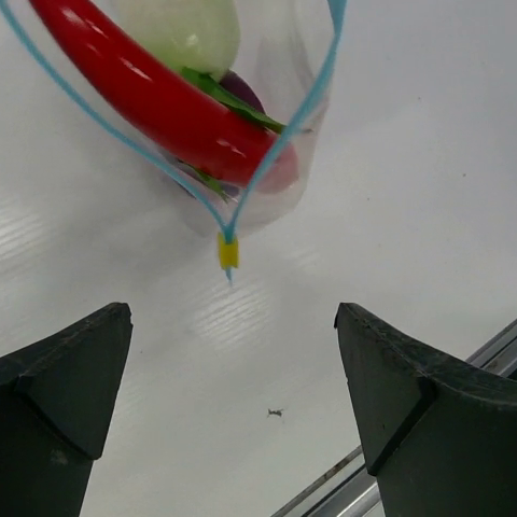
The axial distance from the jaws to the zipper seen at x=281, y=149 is 0.076 meters.
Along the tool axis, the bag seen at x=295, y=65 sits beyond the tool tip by 0.237 meters.
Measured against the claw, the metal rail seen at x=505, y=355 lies right.
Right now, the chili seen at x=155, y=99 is 0.080 meters from the gripper tips.
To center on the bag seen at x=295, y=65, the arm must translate right.
